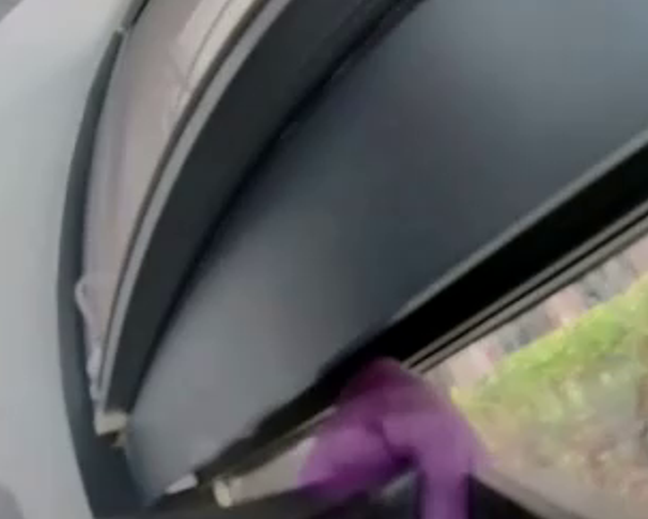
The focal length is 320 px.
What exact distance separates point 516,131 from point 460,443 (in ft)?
0.31

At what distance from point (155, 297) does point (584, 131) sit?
5.36 inches

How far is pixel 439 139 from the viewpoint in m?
0.05

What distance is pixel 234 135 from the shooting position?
0.279 ft

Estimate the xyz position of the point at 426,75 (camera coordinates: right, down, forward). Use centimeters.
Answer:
(1.6, -3.3, 5.3)

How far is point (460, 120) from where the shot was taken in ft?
0.16

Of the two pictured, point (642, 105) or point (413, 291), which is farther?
point (413, 291)

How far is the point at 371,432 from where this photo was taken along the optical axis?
0.10 metres

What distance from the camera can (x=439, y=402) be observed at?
9.7 cm

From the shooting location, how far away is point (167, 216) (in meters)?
0.10

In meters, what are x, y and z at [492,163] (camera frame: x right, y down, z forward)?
(0.025, -0.016, 0.044)

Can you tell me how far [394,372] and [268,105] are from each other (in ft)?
0.30

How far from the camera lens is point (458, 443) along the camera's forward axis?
0.09 metres

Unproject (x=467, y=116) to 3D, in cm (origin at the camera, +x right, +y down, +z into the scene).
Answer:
(2.1, -2.4, 4.7)

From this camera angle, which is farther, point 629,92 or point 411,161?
point 411,161

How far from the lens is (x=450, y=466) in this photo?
8.6cm

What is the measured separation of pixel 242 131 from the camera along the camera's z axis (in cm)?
8.4

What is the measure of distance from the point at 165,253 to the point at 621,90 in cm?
12.3
